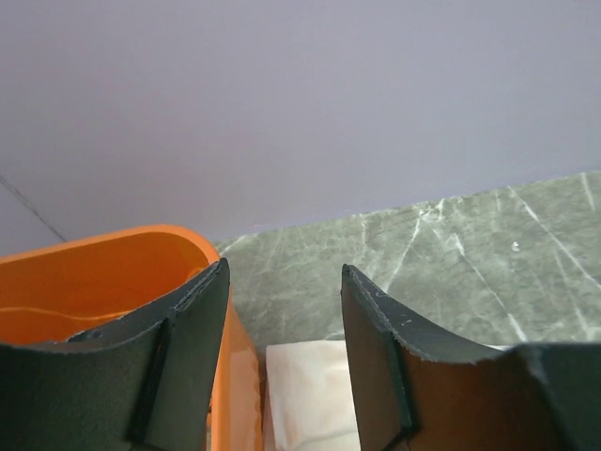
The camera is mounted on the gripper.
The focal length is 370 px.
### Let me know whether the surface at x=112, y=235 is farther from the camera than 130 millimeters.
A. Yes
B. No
A. Yes

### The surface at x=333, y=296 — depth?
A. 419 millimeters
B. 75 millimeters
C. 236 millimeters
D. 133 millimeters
A. 419 millimeters

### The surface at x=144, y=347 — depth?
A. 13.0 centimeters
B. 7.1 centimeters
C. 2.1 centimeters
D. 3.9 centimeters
B. 7.1 centimeters

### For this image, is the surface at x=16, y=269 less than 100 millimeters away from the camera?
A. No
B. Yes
A. No

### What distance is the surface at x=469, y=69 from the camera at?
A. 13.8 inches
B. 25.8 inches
A. 13.8 inches

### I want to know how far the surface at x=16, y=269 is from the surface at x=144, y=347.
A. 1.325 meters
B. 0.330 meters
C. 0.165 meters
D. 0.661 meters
B. 0.330 meters

